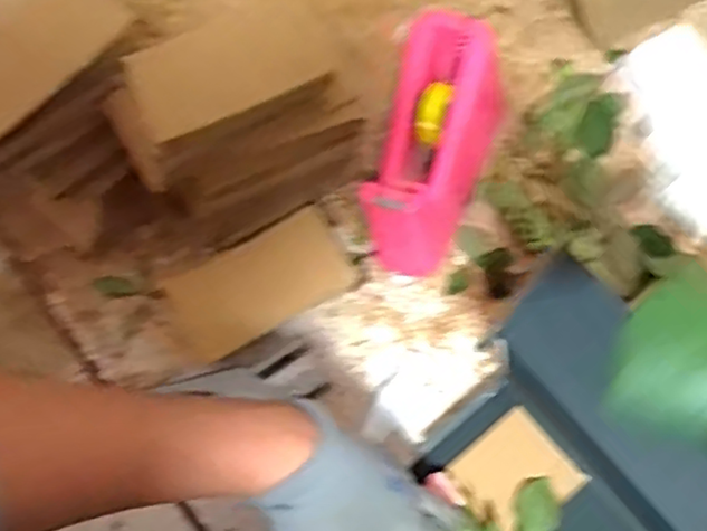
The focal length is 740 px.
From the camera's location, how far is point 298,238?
2.243ft

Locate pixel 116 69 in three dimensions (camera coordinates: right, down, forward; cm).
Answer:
(-16.5, -14.1, 61.4)

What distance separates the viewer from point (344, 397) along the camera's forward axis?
639 mm

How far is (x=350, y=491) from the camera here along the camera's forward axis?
0.407 m

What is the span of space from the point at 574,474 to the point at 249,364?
283mm

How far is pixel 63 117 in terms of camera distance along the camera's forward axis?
0.630 meters

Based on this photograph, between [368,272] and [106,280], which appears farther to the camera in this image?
[106,280]

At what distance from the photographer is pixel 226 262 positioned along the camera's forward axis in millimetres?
689

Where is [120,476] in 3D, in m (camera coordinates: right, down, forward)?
(-0.108, 0.104, 0.386)

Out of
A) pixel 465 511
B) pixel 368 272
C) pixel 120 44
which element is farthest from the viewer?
pixel 368 272

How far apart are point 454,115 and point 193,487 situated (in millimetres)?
383

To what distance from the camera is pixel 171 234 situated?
2.417ft

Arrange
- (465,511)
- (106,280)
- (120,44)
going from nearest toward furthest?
(465,511), (120,44), (106,280)

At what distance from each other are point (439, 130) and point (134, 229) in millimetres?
293

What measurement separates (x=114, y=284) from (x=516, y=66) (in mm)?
429

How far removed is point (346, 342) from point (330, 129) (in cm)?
18.1

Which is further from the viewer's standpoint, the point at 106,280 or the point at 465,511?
the point at 106,280

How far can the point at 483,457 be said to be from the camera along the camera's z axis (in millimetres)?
572

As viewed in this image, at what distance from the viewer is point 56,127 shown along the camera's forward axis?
25.02 inches

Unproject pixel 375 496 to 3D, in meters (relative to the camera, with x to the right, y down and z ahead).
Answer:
(0.014, 0.132, 0.418)

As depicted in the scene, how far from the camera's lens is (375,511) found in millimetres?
416

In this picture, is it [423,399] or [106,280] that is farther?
[106,280]

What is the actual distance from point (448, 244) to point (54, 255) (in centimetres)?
35.1
